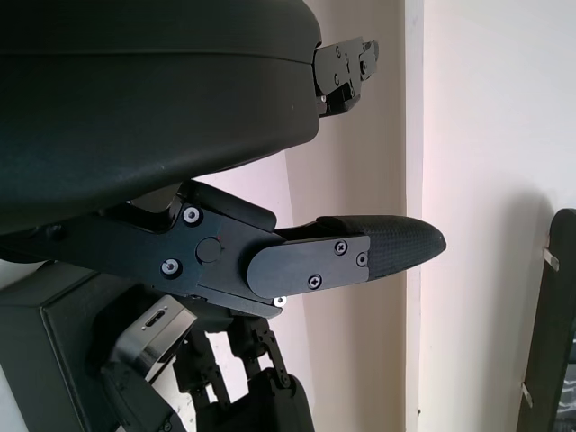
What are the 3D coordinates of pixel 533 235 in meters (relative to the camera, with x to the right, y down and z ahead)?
(0.362, 0.033, 0.515)

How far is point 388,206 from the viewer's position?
513 millimetres

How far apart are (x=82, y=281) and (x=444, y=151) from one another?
0.465 meters

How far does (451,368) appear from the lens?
60.8 cm

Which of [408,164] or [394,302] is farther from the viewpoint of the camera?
[394,302]

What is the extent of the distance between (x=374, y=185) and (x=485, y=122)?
16.5 cm

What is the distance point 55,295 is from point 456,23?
1.621 ft

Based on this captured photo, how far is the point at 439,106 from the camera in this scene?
46.3cm

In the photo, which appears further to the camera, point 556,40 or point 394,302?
point 394,302

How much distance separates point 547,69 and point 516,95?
0.044 m

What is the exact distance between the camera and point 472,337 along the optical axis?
584mm

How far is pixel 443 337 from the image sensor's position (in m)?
0.588

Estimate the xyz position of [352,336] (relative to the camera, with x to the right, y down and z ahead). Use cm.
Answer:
(11.3, 21.3, 61.0)

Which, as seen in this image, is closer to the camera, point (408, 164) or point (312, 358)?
point (408, 164)

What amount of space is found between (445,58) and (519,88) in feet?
0.342

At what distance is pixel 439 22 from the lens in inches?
16.90

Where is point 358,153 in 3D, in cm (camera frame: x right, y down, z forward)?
(10.2, -8.5, 50.3)

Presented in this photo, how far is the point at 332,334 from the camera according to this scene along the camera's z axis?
0.613 metres

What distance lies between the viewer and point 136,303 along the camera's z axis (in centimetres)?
17.2

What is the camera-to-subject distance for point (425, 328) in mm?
583

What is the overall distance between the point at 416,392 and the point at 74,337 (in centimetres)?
59.3
